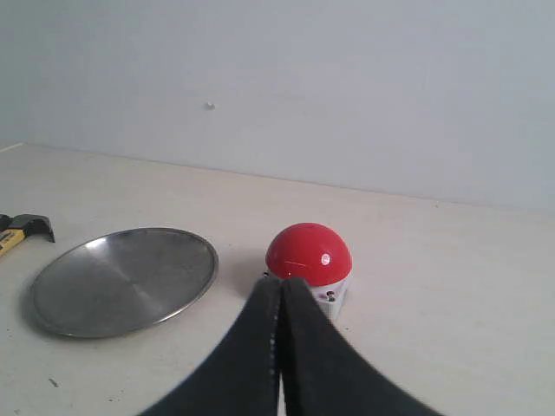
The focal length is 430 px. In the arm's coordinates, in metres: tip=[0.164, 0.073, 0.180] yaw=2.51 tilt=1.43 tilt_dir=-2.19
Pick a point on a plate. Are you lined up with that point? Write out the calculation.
Plate: at (121, 278)
Spot straight below the gripper: below the image
Error right in the image ≈ -0.189 m
Error up in the image ≈ 0.307 m
Image right, in the arm's axes = (cos(yaw), sin(yaw)) = (cos(2.51), sin(2.51)) = (-0.807, 0.590)
Image up, in the arm's axes = (-sin(yaw), cos(yaw)) = (-0.590, -0.807)
Move = error right × image right + error up × image up = -0.189 × (-0.807, 0.590) + 0.307 × (-0.590, -0.807) = (-0.029, -0.359) m
Goal = tip + move = (0.164, 0.073) + (-0.029, -0.359) = (0.135, -0.286) m
Length of the move = √((-0.029)² + (-0.359)²) = 0.360 m
Lined up (within 0.02 m)? 0.360 ≥ 0.02, so no
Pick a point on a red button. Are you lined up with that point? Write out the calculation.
Red button: at (307, 253)
Spot straight below the gripper: below the image
Error right in the image ≈ 0.026 m
Error up in the image ≈ 0.258 m
Image right, in the arm's axes = (cos(yaw), sin(yaw)) = (cos(2.51), sin(2.51)) = (-0.807, 0.590)
Image up, in the arm's axes = (-sin(yaw), cos(yaw)) = (-0.590, -0.807)
Move = error right × image right + error up × image up = 0.026 × (-0.807, 0.590) + 0.258 × (-0.590, -0.807) = (-0.173, -0.193) m
Goal = tip + move = (0.164, 0.073) + (-0.173, -0.193) = (-0.009, -0.120) m
Length of the move = √((-0.173)² + (-0.193)²) = 0.259 m
Lined up (within 0.02 m)? 0.259 ≥ 0.02, so no
